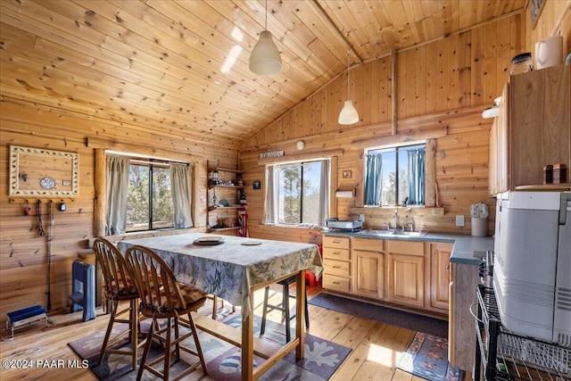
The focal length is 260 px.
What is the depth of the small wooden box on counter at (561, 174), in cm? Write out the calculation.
Edges: (560, 163), (560, 183)
Real size ≈ 9.9 cm
Size in pixels = 183 − 163 = 20 px
Distance from the camera = focal length × real size / size in pixels = 260 × 9.9 / 20 = 128.7 cm
